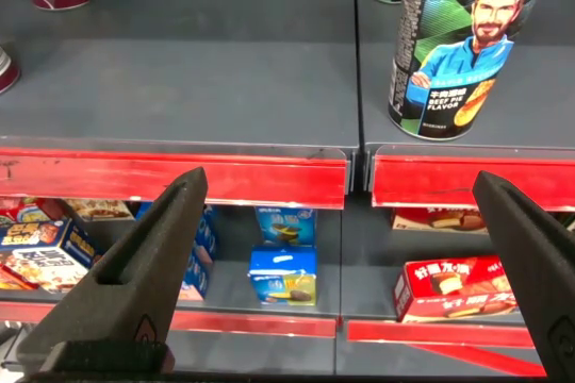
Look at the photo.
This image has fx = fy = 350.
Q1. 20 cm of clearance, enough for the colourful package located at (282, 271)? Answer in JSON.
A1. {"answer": true}

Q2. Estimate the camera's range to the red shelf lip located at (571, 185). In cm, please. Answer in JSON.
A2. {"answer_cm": 26.3}

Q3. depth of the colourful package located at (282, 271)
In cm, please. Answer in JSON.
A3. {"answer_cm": 50.7}

